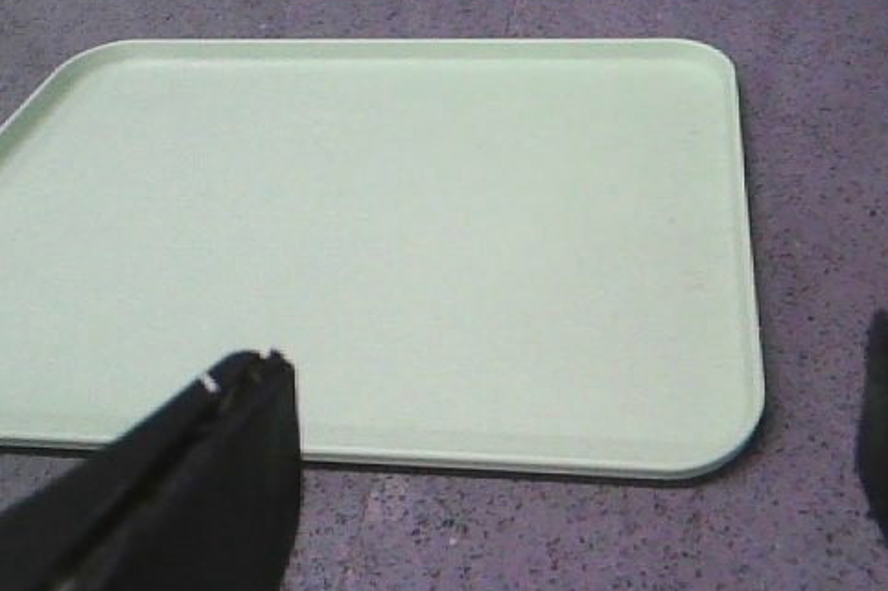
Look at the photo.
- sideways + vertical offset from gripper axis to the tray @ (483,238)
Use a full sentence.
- Move the gripper 36 millimeters to the left and 100 millimeters down.
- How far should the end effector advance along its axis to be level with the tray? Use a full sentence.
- Along where the gripper points, the separation between its tips and the tray is 260 millimeters.
